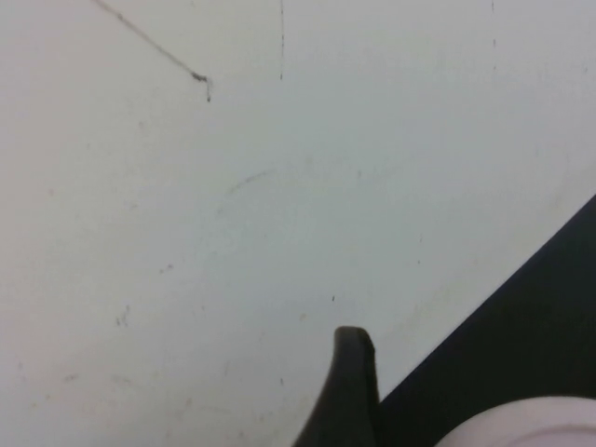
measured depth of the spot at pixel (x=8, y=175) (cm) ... 16.1
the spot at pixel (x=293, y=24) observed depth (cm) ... 19.3
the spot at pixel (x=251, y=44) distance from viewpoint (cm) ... 18.7
